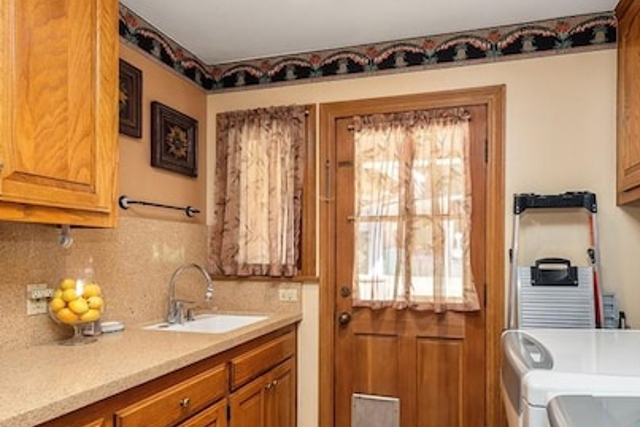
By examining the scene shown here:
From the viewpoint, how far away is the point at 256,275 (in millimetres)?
2500

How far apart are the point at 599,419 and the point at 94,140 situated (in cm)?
169

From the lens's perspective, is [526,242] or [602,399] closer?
[602,399]

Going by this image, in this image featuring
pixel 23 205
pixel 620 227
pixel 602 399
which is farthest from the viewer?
pixel 620 227

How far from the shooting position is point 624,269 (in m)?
1.90

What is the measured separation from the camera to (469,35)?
225cm

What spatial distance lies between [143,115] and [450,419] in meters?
2.26

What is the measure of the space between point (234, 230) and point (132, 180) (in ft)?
2.00

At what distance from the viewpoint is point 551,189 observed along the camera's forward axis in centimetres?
204

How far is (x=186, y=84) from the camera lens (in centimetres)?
260

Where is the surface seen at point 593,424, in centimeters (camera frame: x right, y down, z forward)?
(55, 43, 76)

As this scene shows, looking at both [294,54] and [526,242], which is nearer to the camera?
[526,242]

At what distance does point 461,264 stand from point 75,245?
5.83ft

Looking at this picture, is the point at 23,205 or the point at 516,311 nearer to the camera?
the point at 23,205

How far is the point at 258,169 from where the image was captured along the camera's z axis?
100 inches

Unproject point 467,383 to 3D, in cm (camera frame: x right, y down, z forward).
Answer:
(78, 90, 206)

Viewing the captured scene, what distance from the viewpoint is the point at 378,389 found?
7.30 feet

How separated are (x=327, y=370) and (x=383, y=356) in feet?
1.10

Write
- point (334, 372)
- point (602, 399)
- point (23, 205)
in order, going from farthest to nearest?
point (334, 372)
point (23, 205)
point (602, 399)

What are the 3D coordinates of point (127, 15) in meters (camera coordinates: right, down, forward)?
(-0.91, -0.93, 2.21)

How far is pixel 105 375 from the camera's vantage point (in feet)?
3.97

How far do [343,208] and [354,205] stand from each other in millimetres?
74

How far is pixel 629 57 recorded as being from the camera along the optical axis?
183 centimetres
